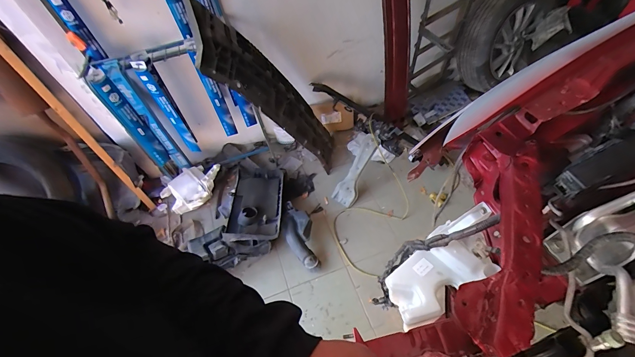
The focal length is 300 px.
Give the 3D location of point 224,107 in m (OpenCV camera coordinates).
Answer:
(-0.458, -0.350, 1.483)

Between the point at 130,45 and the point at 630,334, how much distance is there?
1523 mm

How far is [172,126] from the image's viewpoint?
1411mm

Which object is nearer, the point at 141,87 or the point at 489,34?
the point at 141,87

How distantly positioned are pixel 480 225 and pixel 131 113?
53.66 inches

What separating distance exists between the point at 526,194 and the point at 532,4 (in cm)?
177.0

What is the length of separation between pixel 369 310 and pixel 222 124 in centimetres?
117.0

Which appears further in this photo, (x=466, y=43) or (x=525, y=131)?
(x=466, y=43)

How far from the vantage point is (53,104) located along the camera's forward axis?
4.223ft

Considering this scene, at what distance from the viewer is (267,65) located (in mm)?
1378

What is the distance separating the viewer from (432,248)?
69.0cm

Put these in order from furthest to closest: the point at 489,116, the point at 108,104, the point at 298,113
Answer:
1. the point at 298,113
2. the point at 108,104
3. the point at 489,116

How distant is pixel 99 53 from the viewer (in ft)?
3.787

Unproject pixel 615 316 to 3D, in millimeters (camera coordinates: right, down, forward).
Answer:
(388, 180, 390)

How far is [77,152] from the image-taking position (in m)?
1.592

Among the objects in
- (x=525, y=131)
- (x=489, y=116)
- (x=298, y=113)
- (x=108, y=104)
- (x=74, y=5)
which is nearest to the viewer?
(x=489, y=116)

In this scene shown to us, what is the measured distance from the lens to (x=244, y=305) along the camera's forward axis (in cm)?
33.3

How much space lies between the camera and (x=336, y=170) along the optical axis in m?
1.832

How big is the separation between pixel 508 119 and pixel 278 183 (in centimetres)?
128.1

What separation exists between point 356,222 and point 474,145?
104.7 centimetres

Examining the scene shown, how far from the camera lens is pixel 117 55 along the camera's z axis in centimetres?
117.3

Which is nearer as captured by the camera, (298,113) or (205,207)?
(298,113)

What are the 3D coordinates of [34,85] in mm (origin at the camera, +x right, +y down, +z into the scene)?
(-1123, -369, 1187)
